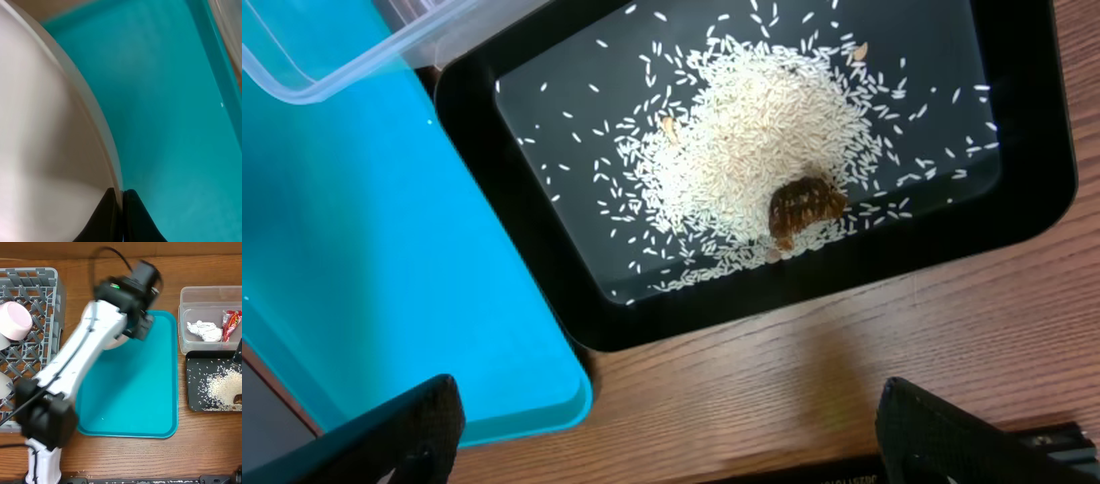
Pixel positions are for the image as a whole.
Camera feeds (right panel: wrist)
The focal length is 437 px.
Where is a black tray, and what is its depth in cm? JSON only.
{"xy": [550, 81], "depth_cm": 24.9}
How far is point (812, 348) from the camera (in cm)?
29.3
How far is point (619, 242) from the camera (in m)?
0.285
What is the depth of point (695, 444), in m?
0.351
